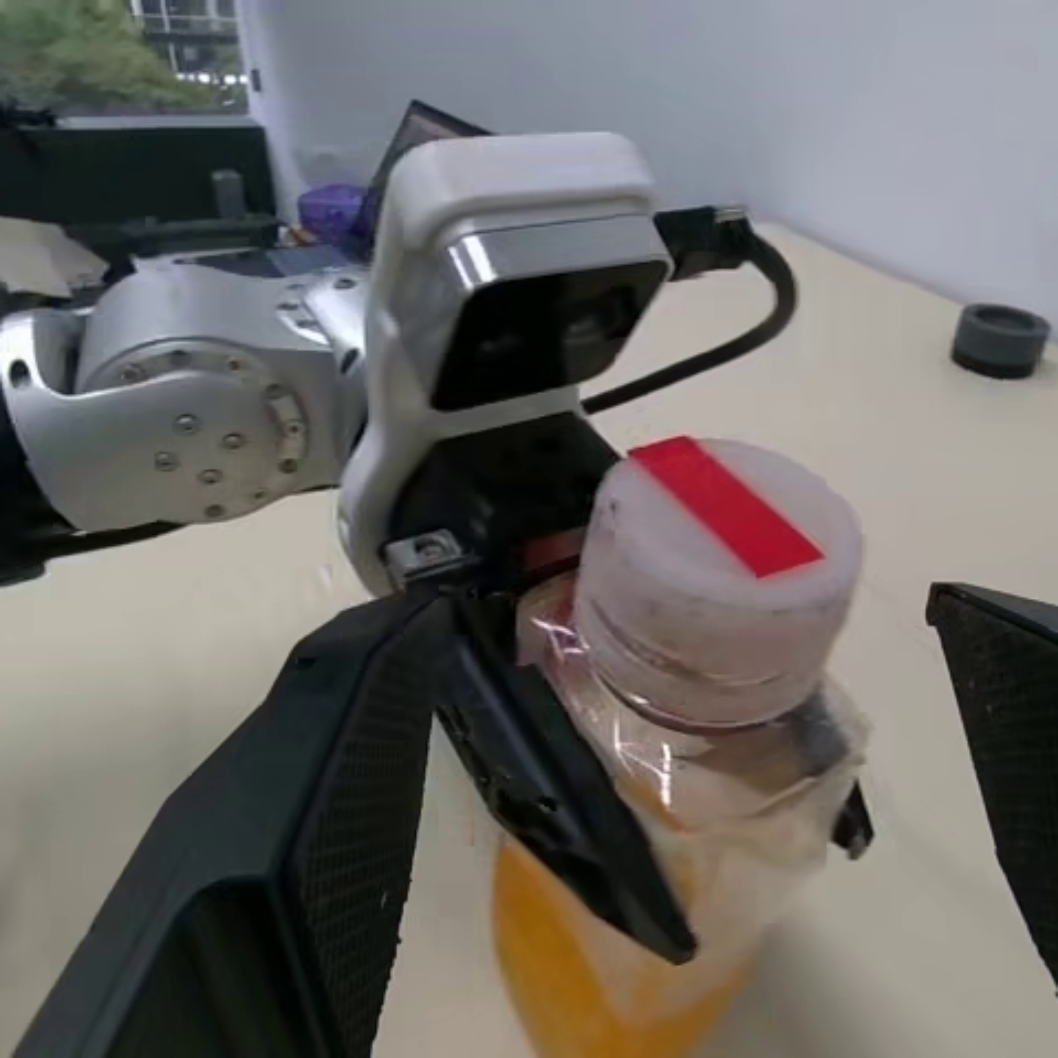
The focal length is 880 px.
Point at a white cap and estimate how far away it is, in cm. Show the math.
Position in the image: (715, 644)
Opposite edges: (584, 547), (843, 621)
Size in the image = √((843 − 584)² + (621 − 547)²) = 269 px
True size ≈ 3.9 cm
Depth = focal length × true size / size in the image = 880 × 3.9 / 269 = 12.8 cm
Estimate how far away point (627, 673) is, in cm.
13.0
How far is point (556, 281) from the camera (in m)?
0.154
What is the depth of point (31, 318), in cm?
22.0
